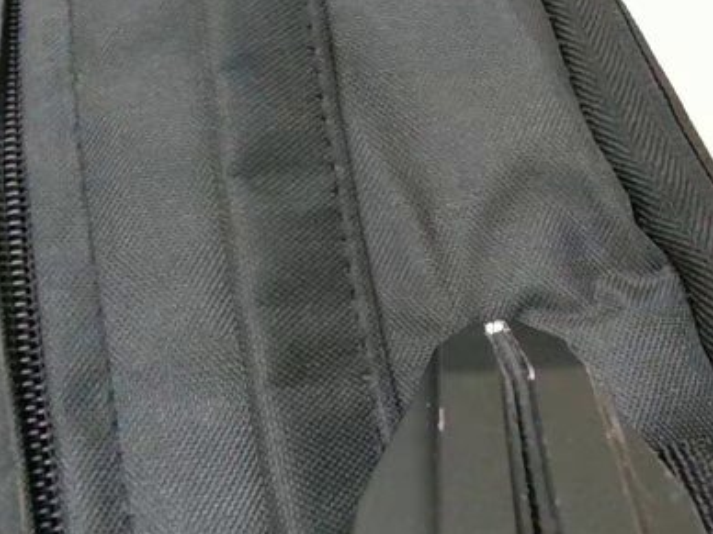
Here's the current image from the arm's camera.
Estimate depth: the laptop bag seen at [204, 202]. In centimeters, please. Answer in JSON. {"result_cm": 10.8}
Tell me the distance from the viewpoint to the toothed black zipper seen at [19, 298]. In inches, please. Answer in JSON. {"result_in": 4.1}
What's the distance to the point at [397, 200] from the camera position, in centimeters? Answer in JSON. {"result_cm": 10.7}
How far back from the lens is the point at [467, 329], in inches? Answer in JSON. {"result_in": 3.2}
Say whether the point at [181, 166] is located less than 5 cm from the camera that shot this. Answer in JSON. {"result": false}
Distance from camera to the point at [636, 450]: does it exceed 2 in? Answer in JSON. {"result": true}
